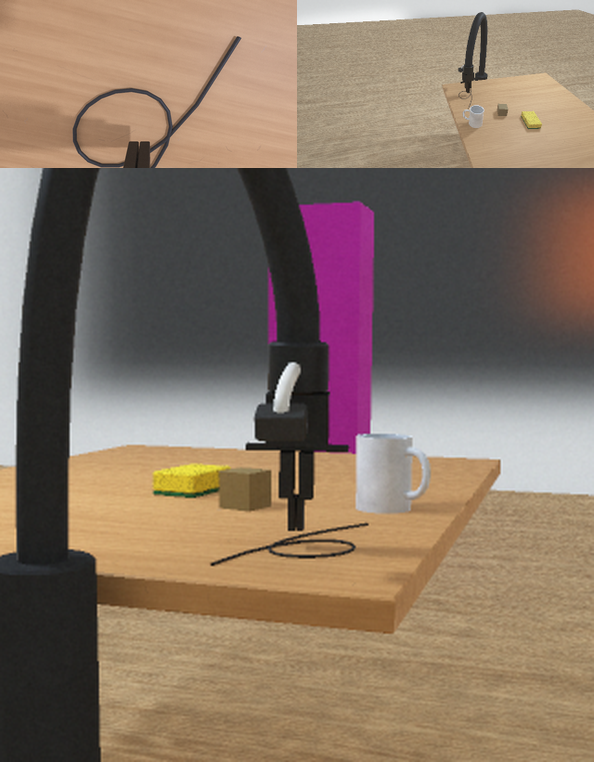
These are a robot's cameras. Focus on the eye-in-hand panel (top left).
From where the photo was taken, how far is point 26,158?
151mm

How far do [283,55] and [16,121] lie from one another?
0.740 ft

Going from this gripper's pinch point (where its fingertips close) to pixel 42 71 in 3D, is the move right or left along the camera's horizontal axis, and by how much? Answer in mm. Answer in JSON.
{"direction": "left", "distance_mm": 77}

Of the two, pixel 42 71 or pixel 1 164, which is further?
pixel 1 164

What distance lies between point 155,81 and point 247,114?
3.33 inches

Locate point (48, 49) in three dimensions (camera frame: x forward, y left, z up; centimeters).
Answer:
(12.0, 7.6, 2.6)

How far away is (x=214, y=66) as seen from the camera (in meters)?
0.12

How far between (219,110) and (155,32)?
0.08 m

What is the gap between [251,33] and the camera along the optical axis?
0.12 m

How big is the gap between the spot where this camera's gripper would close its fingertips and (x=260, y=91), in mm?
110

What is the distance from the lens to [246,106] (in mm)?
133

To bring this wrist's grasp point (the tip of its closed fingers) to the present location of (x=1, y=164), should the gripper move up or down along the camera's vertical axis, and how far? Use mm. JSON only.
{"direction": "down", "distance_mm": 24}

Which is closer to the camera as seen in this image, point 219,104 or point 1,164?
point 219,104

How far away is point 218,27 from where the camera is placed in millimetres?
114

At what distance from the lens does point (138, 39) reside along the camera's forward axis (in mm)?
117

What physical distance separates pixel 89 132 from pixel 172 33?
0.11m

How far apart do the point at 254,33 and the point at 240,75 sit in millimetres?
32

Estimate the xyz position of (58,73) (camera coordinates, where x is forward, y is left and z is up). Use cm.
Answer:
(12.5, 7.1, 0.9)

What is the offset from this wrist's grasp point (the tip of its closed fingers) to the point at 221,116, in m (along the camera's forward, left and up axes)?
(0.012, -0.069, 0.027)

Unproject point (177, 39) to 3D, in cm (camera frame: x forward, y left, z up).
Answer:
(11.7, -2.1, 3.3)

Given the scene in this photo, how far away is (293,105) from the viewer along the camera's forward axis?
0.434 feet

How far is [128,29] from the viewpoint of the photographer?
11.5 cm

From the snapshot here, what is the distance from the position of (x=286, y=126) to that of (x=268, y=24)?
3.59 inches

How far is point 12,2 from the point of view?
0.361ft
